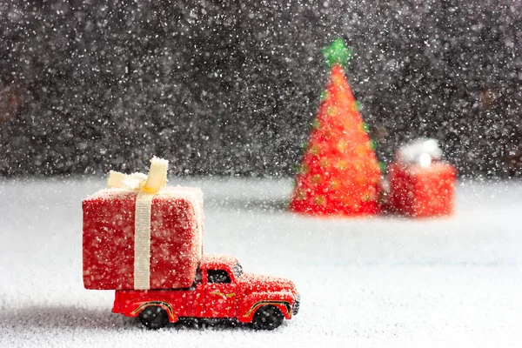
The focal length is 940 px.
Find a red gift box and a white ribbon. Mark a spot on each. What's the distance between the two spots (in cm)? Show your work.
Red gift box: pixel (163, 238), depth ~ 39.9 cm
White ribbon: pixel (142, 212), depth ~ 39.7 cm
Offset in the image plane ~ 1.4 cm
Depth offset = 39.9 - 39.7 = 0.2 cm
Distance = sqrt(offset in the image plane**2 + depth offset**2) = sqrt(1.4**2 + 0.2**2) = 1.4 cm
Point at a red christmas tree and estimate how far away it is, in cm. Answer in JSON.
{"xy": [338, 152], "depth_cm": 55.1}
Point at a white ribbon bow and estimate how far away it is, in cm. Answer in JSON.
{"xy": [142, 178], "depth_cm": 40.9}
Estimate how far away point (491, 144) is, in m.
0.616
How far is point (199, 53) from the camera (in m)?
0.575
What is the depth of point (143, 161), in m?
0.565
